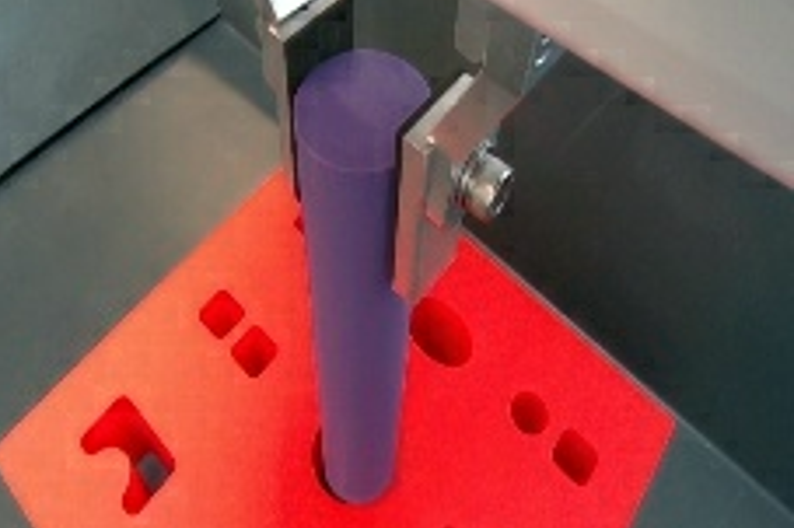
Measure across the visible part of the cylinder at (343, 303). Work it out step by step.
Real size ≈ 13.6 cm
Edges: (328, 486), (366, 50)
Size in pixels = √((366 − 328)² + (486 − 50)²) = 438 px
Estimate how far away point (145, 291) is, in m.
0.35
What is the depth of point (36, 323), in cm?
33.5
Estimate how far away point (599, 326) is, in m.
0.33
